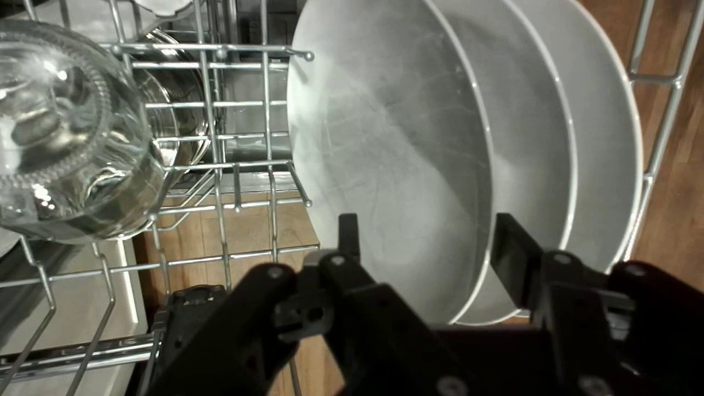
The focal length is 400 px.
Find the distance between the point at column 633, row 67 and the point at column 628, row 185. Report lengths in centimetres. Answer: 11.0
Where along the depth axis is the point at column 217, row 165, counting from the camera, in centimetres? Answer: 31.2
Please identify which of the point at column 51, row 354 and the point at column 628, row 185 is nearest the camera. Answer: point at column 628, row 185
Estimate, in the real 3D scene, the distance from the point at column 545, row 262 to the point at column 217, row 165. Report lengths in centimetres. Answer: 25.5
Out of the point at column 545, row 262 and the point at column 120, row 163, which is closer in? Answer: point at column 545, row 262
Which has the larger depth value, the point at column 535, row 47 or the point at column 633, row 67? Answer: point at column 633, row 67
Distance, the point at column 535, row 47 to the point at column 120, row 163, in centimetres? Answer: 17.1
